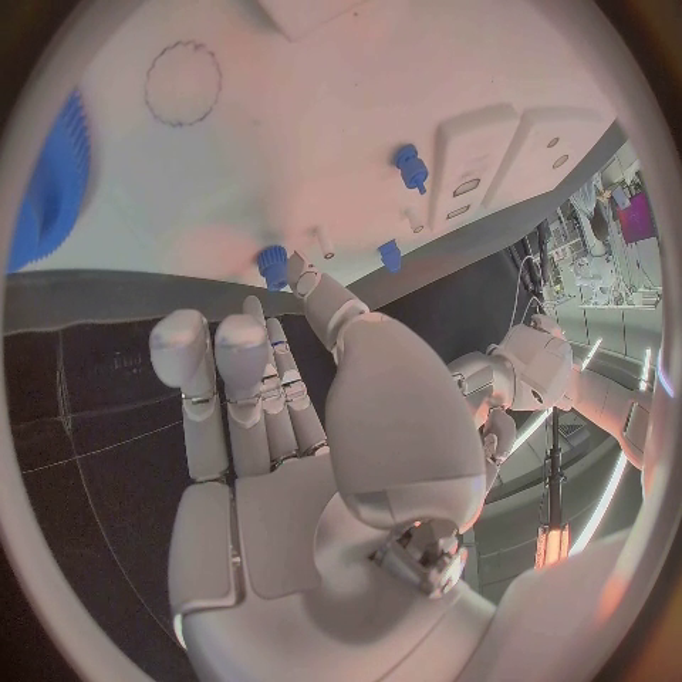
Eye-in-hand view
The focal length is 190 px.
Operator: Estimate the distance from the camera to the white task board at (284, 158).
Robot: roughly 6.6 centimeters
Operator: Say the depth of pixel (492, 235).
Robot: roughly 27.3 centimeters
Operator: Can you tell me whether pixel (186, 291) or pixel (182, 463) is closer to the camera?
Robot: pixel (186, 291)
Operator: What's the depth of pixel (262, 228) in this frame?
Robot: roughly 10.1 centimeters
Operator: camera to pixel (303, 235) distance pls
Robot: roughly 12.5 centimeters
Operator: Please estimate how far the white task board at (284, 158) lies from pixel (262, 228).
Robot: roughly 4.2 centimeters
